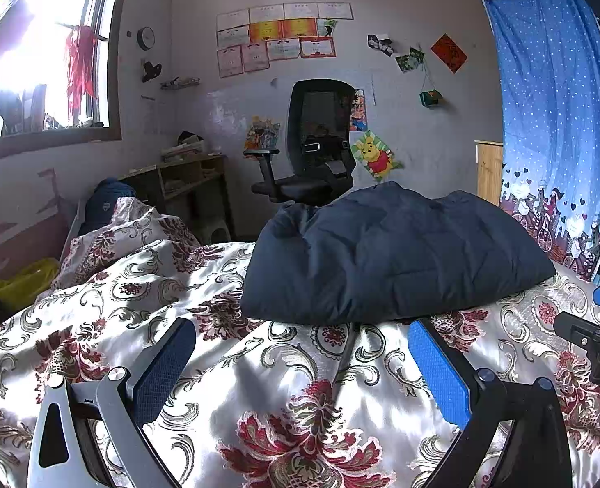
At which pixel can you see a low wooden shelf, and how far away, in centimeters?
(183, 176), 116.5 centimeters

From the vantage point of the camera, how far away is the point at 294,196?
3.865ft

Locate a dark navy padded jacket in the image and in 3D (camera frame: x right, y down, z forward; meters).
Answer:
(392, 254), at (0.121, 0.013, 0.313)

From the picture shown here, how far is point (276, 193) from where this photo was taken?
1192 millimetres

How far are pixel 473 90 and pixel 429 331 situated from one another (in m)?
2.715

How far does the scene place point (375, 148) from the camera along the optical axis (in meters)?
1.898

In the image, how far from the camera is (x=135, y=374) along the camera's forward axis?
0.215ft

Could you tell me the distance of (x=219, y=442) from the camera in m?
0.162

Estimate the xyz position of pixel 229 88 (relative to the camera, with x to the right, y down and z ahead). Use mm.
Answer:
(-564, -1243, 1675)

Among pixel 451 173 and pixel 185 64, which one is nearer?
pixel 185 64

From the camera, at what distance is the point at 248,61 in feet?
5.239

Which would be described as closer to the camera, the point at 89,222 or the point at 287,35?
the point at 89,222

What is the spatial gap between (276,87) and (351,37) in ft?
2.628

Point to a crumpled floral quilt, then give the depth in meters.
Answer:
(130, 238), 0.574 meters

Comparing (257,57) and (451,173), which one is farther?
(451,173)

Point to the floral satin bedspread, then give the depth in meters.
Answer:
(306, 385), 0.248 meters

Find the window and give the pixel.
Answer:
(40, 65)

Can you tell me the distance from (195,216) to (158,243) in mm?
1558

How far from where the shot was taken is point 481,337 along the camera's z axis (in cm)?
27.4

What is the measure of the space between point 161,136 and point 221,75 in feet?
2.292

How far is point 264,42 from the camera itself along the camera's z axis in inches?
60.64

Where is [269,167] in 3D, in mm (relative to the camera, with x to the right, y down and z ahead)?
(-147, -362, 1152)
